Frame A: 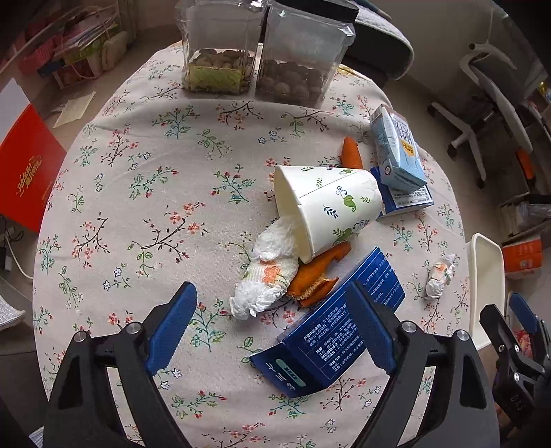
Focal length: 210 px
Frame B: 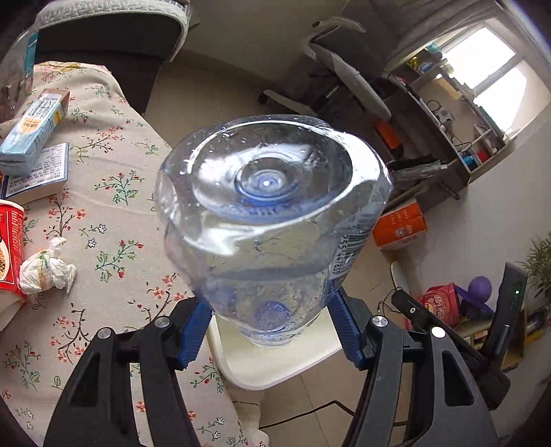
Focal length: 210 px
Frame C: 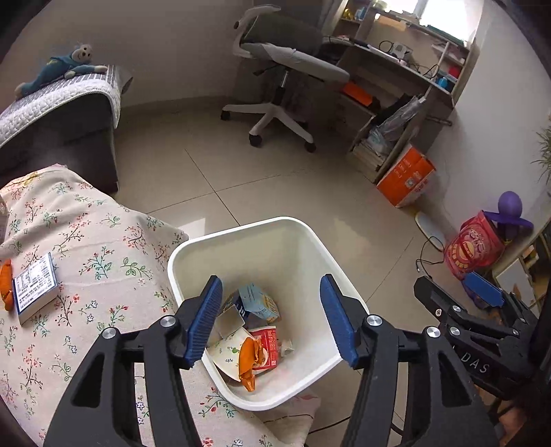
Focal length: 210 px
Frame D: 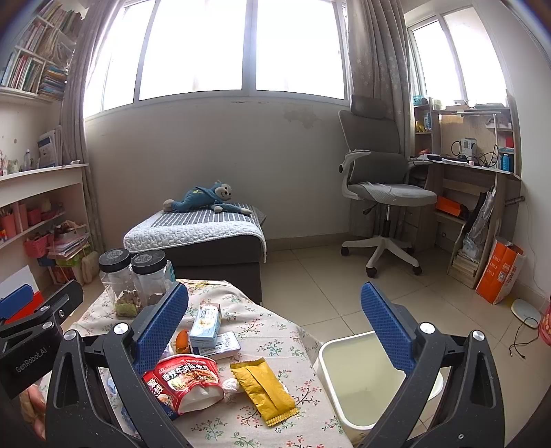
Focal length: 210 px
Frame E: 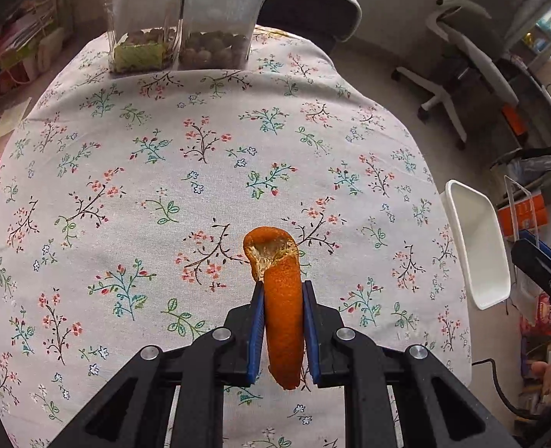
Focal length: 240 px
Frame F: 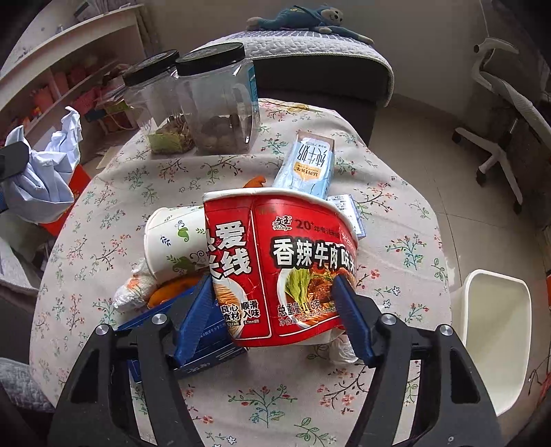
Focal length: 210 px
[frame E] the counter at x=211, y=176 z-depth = 20.0 cm
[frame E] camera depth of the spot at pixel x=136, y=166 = 18.3 cm
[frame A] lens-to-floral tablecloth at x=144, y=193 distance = 17.9 cm
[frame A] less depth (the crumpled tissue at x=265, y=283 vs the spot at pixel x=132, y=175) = the crumpled tissue at x=265, y=283
